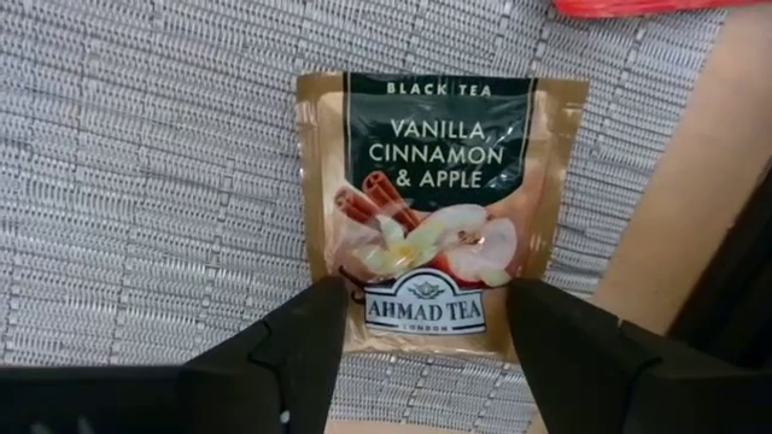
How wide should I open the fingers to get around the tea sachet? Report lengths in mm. 59
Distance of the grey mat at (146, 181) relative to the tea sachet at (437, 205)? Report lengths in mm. 60
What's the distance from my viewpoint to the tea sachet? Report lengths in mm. 88
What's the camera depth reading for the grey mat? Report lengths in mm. 78
